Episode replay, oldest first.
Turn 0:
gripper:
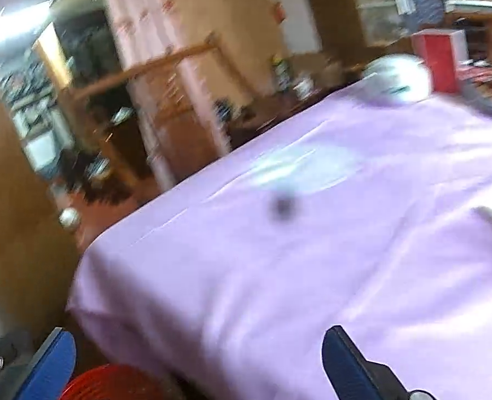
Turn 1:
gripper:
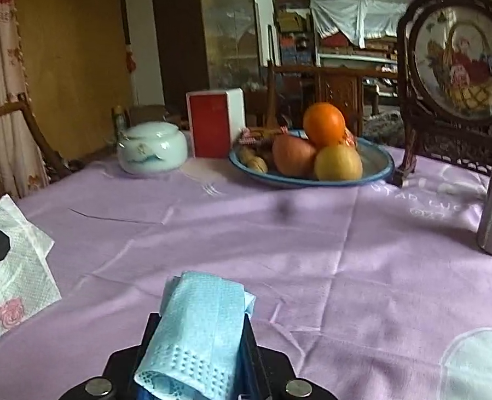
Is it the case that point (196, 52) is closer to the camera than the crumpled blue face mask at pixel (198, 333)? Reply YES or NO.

NO.

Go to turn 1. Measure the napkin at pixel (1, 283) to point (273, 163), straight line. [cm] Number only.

47.6

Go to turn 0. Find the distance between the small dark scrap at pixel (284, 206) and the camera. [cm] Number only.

36.1

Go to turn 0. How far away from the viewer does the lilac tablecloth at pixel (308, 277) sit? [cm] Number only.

25.8

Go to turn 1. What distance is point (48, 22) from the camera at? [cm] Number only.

168.1

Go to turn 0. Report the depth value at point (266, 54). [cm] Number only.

243.3

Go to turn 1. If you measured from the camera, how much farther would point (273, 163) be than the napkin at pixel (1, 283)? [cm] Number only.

42.6

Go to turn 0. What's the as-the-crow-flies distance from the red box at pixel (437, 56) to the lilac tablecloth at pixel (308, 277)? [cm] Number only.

61.9

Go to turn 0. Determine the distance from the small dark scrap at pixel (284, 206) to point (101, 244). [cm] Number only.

21.2

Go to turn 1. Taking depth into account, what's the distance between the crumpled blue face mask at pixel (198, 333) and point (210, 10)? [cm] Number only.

266.2

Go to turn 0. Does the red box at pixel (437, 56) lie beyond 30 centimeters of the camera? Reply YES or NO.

YES.

